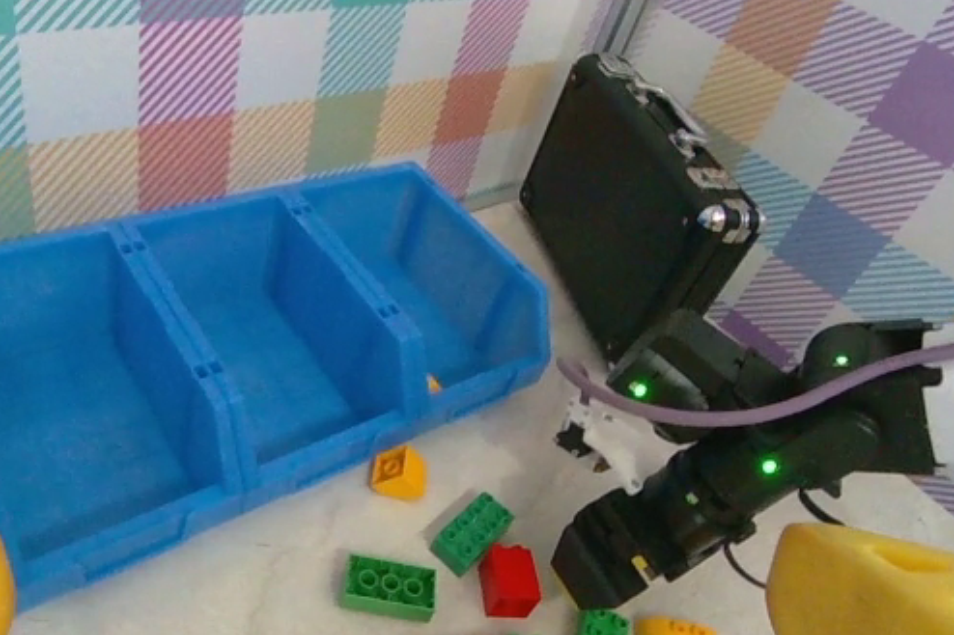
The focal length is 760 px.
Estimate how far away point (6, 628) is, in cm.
9.2
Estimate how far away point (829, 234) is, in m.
0.814
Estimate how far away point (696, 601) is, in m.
0.591
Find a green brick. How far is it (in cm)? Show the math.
Location: (381, 587)
Edge pixels: (345, 580), (433, 596)
Size in the image = √((433 - 345)² + (596 - 580)²) = 89 px
True size ≈ 6.3 cm
Depth = focal length × true size / size in the image = 760 × 6.3 / 89 = 53.8 cm
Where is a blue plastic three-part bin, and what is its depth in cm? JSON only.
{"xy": [153, 375], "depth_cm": 57.7}
